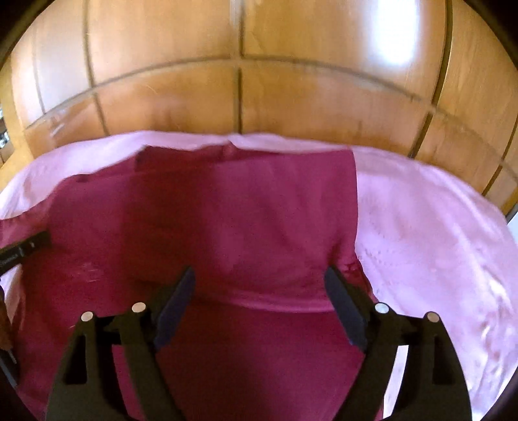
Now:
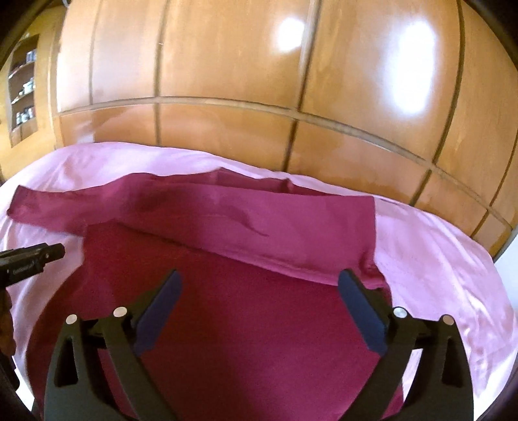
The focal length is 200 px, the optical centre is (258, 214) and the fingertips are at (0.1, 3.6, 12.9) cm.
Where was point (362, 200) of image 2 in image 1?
[336, 158]
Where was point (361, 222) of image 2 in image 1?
[332, 192]
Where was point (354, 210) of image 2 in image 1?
[319, 174]
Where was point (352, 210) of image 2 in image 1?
[317, 175]
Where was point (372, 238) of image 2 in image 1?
[353, 213]
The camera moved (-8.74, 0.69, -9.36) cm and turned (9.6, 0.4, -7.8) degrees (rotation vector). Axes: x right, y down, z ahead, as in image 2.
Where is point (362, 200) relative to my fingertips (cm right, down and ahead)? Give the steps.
Same point in image 1: (336, 158)
Lens distortion: too large to triangulate
Estimated depth ≈ 30.2 cm
Right of the camera ≈ 17.6 cm
Down from the camera ≈ -2.4 cm
Offset = (right, down, depth) - fingertips = (17.6, -2.4, 30.2) - (0.1, 3.6, 12.9) = (17.5, -6.0, 17.3) cm
Between the fingers? no
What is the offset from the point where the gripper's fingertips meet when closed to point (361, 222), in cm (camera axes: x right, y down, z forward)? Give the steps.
Same point in image 1: (332, 192)
Lens distortion: too large to triangulate
Estimated depth ≈ 28.3 cm
Right of the camera ≈ 16.2 cm
Down from the camera ≈ 1.2 cm
Offset = (right, down, depth) - fingertips = (16.2, 1.2, 28.3) - (0.1, 3.6, 12.9) = (16.1, -2.4, 15.4) cm
Between the fingers? no
